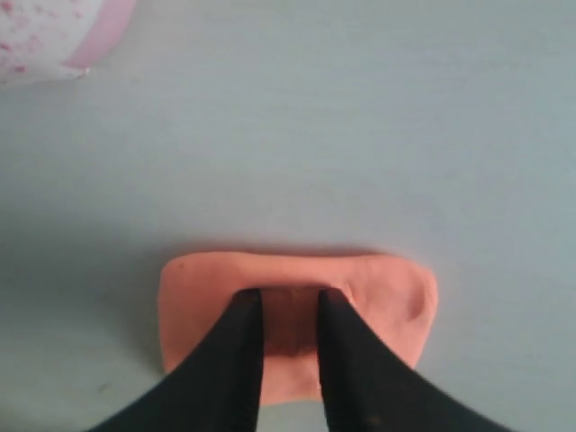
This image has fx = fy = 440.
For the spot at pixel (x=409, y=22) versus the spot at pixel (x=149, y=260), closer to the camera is the spot at pixel (x=409, y=22).
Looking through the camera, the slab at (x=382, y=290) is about 12 cm away.
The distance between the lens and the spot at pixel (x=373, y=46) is 12 cm.
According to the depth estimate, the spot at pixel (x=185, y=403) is 7 cm from the camera.
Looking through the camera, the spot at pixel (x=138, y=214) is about 13 cm away.
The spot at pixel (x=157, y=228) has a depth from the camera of 13 cm.
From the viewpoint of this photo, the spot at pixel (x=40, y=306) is 14 cm away.
